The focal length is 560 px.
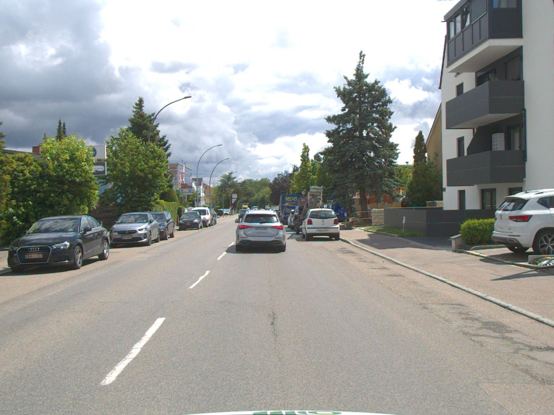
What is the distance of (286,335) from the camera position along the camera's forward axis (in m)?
7.05

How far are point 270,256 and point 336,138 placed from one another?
24119 mm

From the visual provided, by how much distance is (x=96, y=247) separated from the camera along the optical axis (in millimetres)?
16355

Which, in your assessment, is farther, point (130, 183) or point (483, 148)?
point (130, 183)

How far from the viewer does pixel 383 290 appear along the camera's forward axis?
419 inches

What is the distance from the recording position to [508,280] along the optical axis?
11424 mm

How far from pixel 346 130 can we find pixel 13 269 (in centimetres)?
3168

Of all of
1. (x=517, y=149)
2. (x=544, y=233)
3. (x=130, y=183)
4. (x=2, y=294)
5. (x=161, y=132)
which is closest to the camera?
(x=2, y=294)

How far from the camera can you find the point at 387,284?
37.9ft

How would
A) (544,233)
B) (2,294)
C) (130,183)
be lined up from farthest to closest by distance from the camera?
1. (130,183)
2. (544,233)
3. (2,294)

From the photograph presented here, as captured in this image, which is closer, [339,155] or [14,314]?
[14,314]

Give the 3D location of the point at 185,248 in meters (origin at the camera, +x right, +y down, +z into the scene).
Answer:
(-3.60, 1.56, 22.01)

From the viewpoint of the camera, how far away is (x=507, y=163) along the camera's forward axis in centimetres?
2384

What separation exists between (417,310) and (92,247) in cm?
1042

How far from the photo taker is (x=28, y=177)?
2397 centimetres

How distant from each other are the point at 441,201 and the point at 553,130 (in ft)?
51.6

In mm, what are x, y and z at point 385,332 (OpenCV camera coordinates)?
(1379, 1510, 7125)

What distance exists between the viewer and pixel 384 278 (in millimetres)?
12541

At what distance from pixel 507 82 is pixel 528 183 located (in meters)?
4.18

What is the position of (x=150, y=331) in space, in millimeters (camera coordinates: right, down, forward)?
(-1610, 1510, 7124)

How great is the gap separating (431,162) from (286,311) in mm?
36098

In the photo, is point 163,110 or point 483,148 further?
point 163,110

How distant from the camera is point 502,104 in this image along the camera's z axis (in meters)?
23.8
